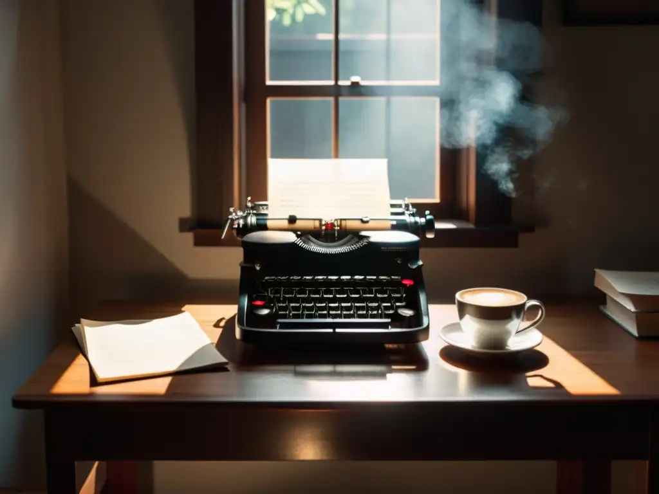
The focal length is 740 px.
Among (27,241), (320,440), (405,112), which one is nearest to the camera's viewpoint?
(320,440)

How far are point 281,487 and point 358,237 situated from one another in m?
0.84

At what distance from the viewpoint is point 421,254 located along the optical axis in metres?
2.01

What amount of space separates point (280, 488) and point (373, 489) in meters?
0.26

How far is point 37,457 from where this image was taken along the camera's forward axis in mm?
1921

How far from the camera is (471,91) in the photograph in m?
1.98

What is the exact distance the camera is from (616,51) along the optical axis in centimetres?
194

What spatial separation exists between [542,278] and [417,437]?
34.8 inches

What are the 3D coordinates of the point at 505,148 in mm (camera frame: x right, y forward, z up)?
(464, 1957, 259)

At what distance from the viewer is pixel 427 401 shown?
4.08 ft

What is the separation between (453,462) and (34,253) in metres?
1.24

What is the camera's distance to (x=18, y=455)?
186cm

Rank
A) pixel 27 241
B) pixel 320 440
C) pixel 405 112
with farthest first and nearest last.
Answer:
pixel 405 112 → pixel 27 241 → pixel 320 440

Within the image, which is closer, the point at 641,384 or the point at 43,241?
the point at 641,384

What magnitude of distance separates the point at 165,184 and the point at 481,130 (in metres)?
0.85

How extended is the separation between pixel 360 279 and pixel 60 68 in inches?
39.4

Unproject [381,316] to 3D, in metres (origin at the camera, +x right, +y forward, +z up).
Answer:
(0.11, 1.55, -0.14)

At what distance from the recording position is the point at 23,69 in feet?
5.74

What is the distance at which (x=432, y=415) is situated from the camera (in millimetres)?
1287

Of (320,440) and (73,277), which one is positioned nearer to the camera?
(320,440)

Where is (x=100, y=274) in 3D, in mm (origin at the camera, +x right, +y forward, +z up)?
(-623, 2016, -74)

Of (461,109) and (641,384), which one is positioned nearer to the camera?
(641,384)

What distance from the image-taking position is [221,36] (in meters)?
1.92
